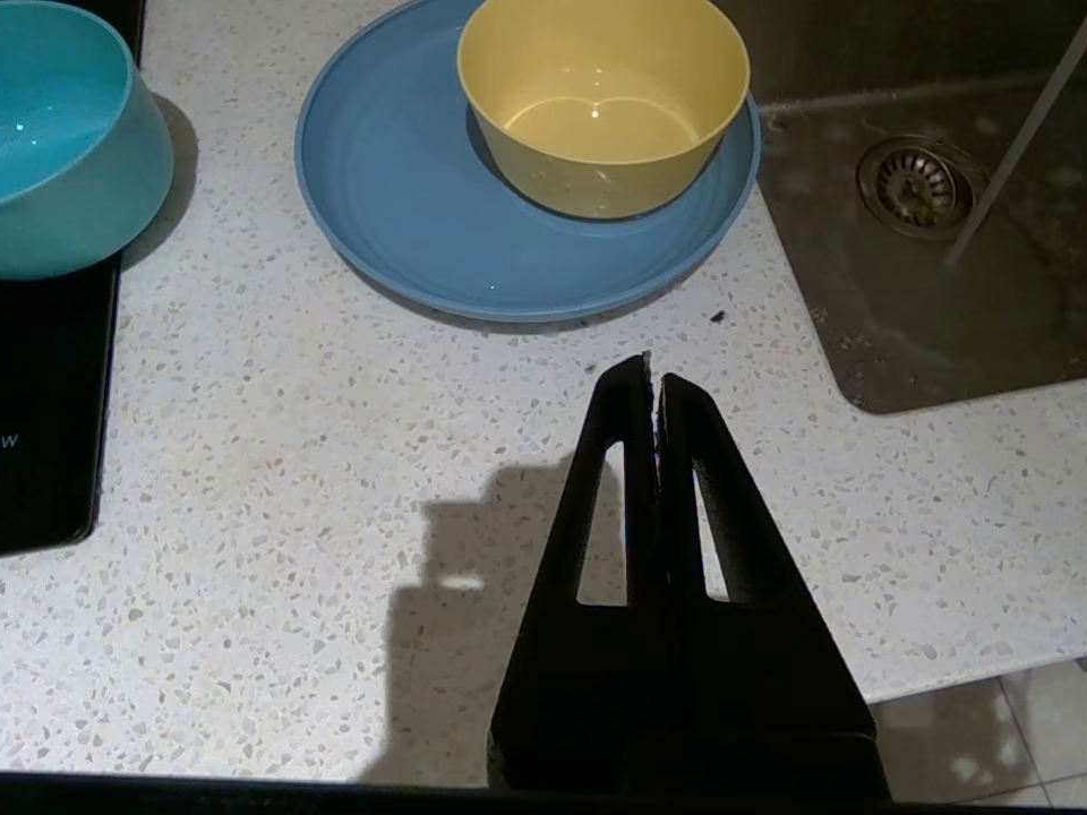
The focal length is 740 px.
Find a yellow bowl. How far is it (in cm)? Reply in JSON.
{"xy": [606, 80], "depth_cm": 35.1}
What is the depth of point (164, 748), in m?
0.23
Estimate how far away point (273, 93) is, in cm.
35.5
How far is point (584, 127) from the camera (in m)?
0.35
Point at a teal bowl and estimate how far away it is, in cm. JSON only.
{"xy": [8, 131], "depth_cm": 32.4}
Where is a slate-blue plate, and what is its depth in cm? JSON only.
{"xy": [420, 213], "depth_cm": 32.0}
